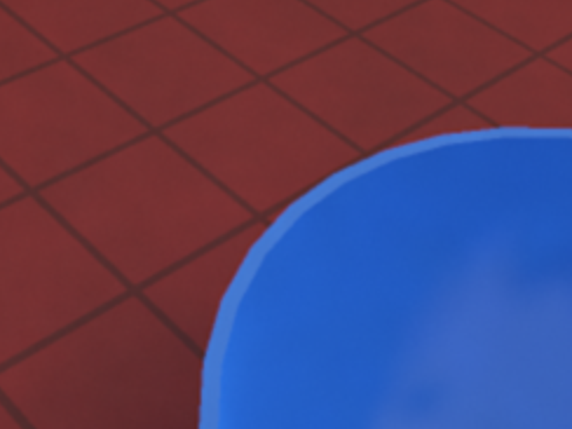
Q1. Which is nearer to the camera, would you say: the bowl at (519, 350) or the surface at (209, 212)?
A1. I'd say the bowl at (519, 350).

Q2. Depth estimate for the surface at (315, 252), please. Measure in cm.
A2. 19.7 centimeters or so.

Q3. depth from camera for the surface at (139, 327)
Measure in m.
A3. It's about 0.237 meters away.

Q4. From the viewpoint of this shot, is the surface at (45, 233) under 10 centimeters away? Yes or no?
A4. no

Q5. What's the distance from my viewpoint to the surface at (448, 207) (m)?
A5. About 0.220 meters from the camera.

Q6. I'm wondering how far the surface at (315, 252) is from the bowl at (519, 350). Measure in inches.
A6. ~2.6 inches

